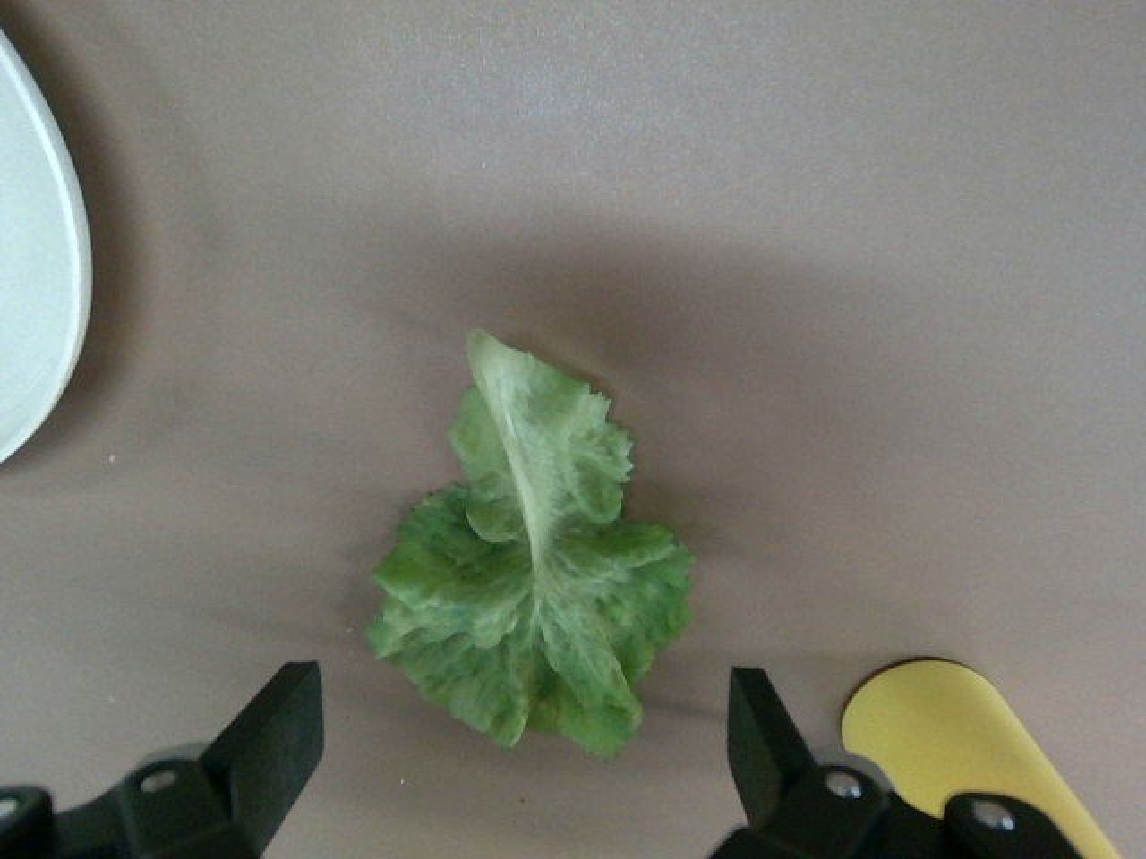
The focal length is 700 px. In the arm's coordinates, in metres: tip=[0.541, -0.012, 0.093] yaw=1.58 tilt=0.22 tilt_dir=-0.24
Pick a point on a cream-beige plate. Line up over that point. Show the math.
Cream-beige plate: at (27, 269)
Where the gripper would land: (556, 530)
Offset right in the picture: about -0.175 m
Offset up in the picture: about 0.089 m
Picture right, in the arm's axes = (cos(yaw), sin(yaw)) = (cos(1.58), sin(1.58)) = (-0.009, 1.000)
Picture up, in the arm's axes = (-sin(yaw), cos(yaw)) = (-1.000, -0.009)
Move = offset right * picture right + offset up * picture up = -0.175 * (-0.009, 1.000) + 0.089 * (-1.000, -0.009) = (-0.087, -0.176) m
Target = tip + move = (0.541, -0.012) + (-0.087, -0.176) = (0.454, -0.188) m
Length of the move = sqrt((-0.087)^2 + (-0.176)^2) = 0.196 m
Lined up already (within 0.02 m)? 0.196 >= 0.02, so no
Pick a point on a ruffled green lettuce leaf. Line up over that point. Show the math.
Ruffled green lettuce leaf: at (532, 580)
Where the gripper would land: (556, 530)
Offset right in the picture: about -0.009 m
Offset up in the picture: about -0.022 m
Picture right, in the arm's axes = (cos(yaw), sin(yaw)) = (cos(1.58), sin(1.58)) = (-0.009, 1.000)
Picture up, in the arm's axes = (-sin(yaw), cos(yaw)) = (-1.000, -0.009)
Move = offset right * picture right + offset up * picture up = -0.009 * (-0.009, 1.000) + (-0.022) * (-1.000, -0.009) = (0.022, -0.009) m
Target = tip + move = (0.541, -0.012) + (0.022, -0.009) = (0.563, -0.021) m
Length of the move = sqrt(0.022^2 + (-0.009)^2) = 0.024 m
Lined up already (within 0.02 m)? 0.024 >= 0.02, so no
